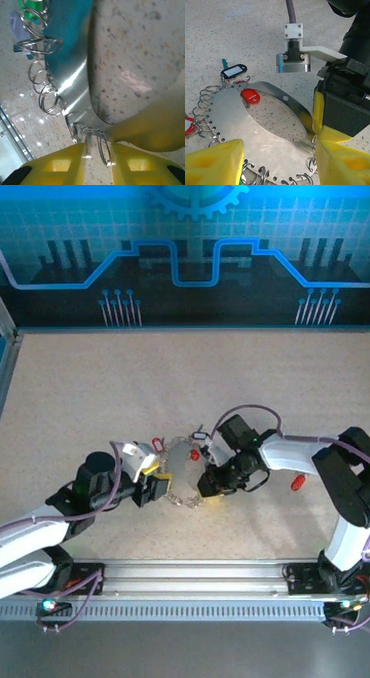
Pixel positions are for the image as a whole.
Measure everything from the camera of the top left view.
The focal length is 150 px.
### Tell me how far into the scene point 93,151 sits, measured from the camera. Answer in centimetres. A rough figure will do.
Close to 12cm.

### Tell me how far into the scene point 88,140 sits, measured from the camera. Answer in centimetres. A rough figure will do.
Close to 12cm.

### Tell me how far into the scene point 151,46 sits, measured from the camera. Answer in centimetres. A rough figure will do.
Close to 7cm.

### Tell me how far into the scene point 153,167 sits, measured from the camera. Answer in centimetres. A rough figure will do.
Close to 6cm.

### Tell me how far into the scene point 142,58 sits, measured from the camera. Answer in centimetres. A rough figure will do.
Close to 7cm.

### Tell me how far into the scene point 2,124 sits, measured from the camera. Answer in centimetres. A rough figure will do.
Close to 31cm.

